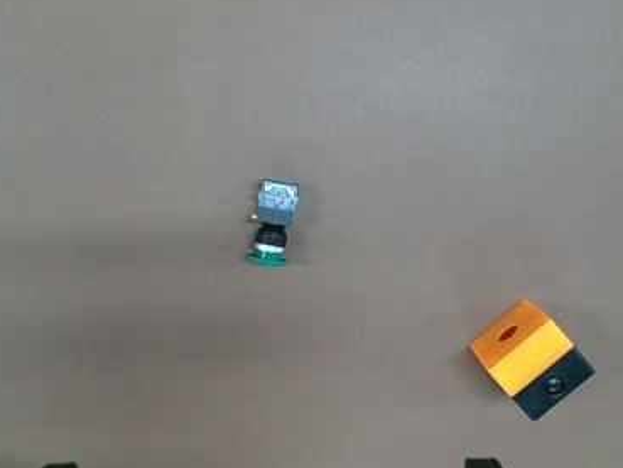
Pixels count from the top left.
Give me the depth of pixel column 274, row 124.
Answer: 61.3 cm.
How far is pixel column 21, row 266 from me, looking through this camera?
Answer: 63.7 cm.
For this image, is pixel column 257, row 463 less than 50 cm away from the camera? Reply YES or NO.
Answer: NO.
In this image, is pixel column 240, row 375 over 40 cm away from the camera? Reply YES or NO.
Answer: YES.
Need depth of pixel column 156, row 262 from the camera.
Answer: 63.5 cm.
